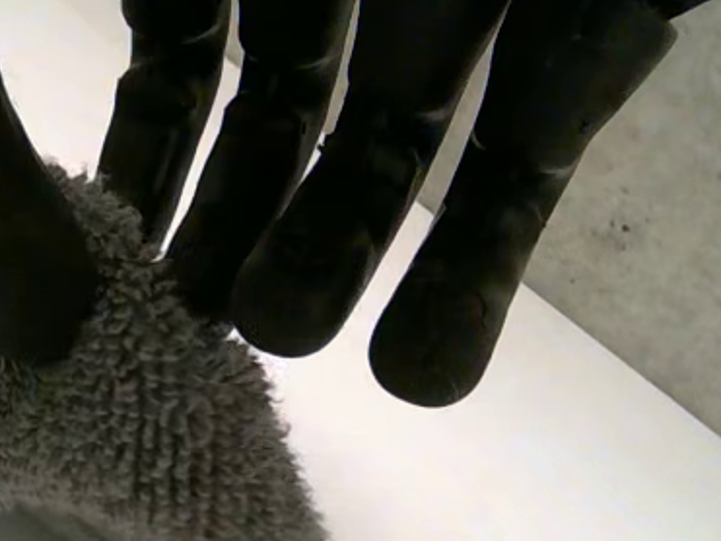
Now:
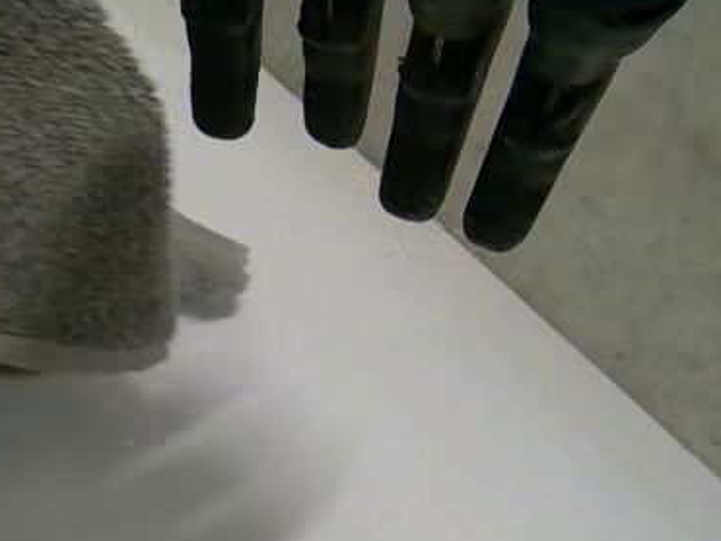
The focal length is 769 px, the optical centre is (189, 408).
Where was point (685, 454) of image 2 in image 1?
out of view
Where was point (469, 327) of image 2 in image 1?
[612, 442]
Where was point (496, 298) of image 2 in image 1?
[636, 397]
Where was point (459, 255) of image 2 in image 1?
[591, 351]
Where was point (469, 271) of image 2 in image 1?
[603, 369]
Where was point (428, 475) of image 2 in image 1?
out of view
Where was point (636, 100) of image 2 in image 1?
out of view
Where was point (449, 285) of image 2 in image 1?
[585, 391]
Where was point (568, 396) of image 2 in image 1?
out of view
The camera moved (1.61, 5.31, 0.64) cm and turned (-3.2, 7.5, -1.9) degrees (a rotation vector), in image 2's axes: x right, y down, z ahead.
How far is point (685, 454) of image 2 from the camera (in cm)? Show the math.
In image 1: out of view, so can't triangulate
Estimated depth ≈ 58.3 cm
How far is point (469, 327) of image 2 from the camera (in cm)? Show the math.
In image 1: (612, 442)
Lens distortion: small
With the camera's turn undone = (612, 442) rotated by (3.2, -7.5, 1.9) degrees = (488, 410)
Disparity in y = 410 − 327 = 83 px
Pixels from centre = 410 − 408 = 2 px
Depth = (focal length × move down − pixels from centre × move ahead) / disparity = (769 × 5.31 − 2 × 0.64) / 83 = (4083.39 − 1.28) / 83 = 4082.11 / 83 = 49.2 cm
